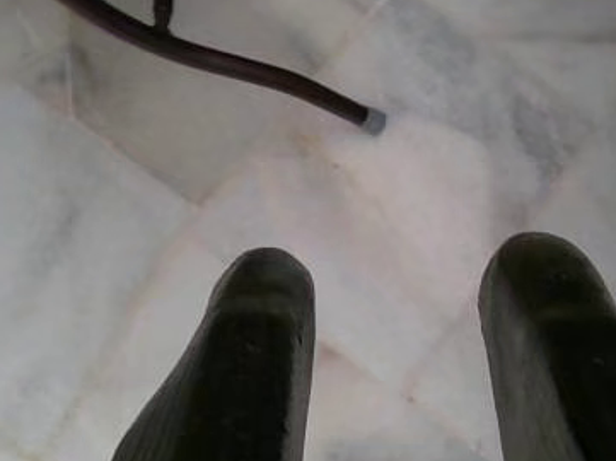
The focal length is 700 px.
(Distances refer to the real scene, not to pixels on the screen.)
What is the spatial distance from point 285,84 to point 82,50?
0.257m

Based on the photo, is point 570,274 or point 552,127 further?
point 552,127

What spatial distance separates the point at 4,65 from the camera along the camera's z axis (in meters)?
0.758

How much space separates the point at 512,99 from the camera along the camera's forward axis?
0.730 meters

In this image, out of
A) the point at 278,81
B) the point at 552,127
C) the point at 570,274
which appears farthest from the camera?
the point at 552,127

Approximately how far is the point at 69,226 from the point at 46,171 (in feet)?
0.211

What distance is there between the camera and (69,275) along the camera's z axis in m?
0.698

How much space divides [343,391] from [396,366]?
0.057 metres

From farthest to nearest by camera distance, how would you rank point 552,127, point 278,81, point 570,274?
point 552,127 → point 278,81 → point 570,274

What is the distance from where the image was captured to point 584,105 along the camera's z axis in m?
0.728

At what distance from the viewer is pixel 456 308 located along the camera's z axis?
2.216 ft

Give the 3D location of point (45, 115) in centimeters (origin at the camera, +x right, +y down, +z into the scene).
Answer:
(-27.4, -12.0, 74.1)

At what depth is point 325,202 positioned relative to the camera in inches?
27.81

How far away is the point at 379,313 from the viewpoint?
678 millimetres

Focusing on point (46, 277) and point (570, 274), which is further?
point (46, 277)

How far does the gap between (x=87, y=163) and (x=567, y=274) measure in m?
0.692

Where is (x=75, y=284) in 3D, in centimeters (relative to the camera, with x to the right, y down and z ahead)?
(-22.8, 5.4, 69.5)

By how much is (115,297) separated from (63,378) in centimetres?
8.9

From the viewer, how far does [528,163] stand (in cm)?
70.9

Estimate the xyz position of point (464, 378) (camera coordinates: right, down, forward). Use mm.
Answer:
(154, 145, 659)

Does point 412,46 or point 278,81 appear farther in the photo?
point 412,46

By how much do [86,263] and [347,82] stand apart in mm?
328

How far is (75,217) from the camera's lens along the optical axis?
2.336 ft
